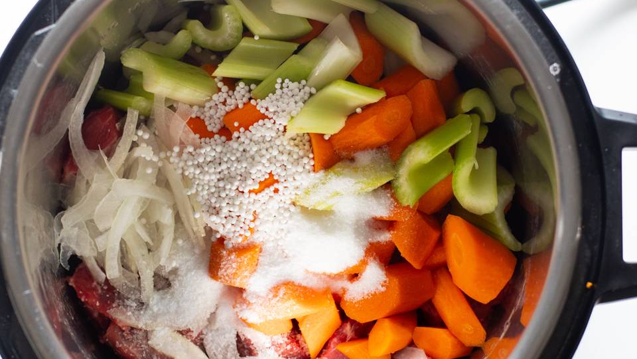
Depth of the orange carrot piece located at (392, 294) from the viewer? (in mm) 482 mm
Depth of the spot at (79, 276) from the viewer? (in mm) 481 mm
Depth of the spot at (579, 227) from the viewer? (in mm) 412 mm
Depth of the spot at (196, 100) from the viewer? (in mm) 487 mm
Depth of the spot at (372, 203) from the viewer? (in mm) 486 mm
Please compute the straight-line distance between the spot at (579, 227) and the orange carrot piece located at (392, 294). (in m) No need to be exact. 0.10 m
